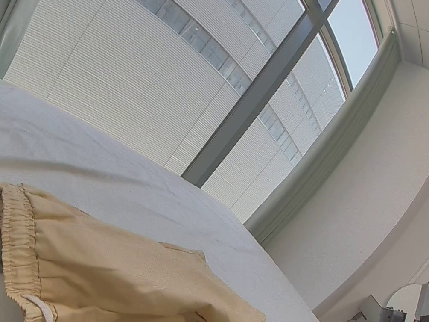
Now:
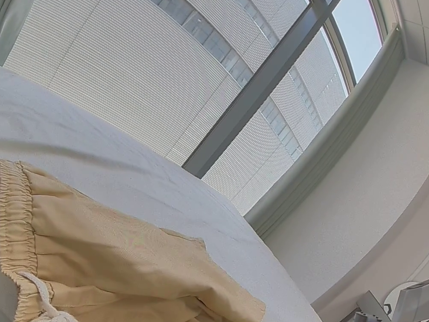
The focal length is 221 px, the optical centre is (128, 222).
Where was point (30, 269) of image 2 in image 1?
[34, 292]
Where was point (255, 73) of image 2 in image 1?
[253, 80]
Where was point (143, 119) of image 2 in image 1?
[142, 129]
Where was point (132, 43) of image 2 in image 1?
[130, 55]
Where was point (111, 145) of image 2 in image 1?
[111, 158]
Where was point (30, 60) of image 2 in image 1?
[30, 72]
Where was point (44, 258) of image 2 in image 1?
[48, 281]
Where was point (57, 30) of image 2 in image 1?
[56, 42]
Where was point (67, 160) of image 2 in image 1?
[68, 176]
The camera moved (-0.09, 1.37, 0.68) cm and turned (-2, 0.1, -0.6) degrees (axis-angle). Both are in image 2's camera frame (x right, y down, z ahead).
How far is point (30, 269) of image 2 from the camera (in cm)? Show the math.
In image 1: (34, 292)
Lens distortion: too large to triangulate
Estimated depth: about 16.5 cm
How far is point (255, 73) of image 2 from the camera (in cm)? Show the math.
In image 1: (253, 80)
Lens distortion: too large to triangulate
Estimated depth: about 117.7 cm
